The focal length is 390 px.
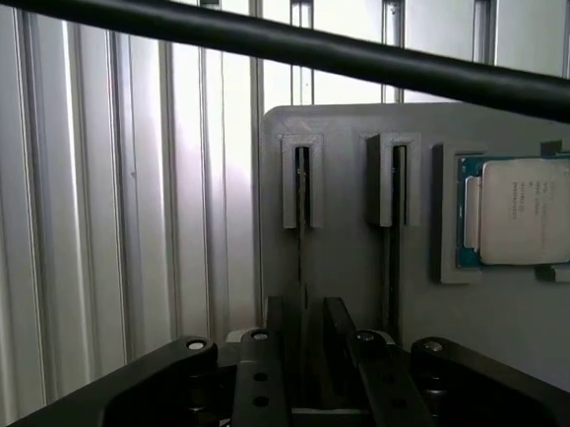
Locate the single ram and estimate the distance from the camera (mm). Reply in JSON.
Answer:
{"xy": [300, 252], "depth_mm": 160}

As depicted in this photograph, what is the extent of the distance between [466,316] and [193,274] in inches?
4.87

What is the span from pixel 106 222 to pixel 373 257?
121mm

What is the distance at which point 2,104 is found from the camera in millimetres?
169

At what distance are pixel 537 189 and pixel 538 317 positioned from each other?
6.0cm

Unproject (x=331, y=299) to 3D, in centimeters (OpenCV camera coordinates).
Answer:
(1.7, 3.3, 14.7)

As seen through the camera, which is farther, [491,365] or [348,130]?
[348,130]

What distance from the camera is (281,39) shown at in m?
0.066

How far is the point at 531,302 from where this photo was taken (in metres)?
0.173

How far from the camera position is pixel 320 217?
14.5 cm

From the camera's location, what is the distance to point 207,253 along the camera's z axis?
17.6cm

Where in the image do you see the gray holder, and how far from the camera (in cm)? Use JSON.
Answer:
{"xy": [342, 256], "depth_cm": 17.0}

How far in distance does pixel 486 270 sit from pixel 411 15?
0.116 m

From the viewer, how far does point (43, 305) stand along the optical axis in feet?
0.580

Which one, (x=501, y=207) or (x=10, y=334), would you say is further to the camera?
(x=10, y=334)

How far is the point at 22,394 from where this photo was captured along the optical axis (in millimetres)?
180

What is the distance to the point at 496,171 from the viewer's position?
15.4 centimetres

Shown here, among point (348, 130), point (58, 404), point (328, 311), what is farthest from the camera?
point (348, 130)

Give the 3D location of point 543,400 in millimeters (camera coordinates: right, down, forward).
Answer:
(52, 38, 78)
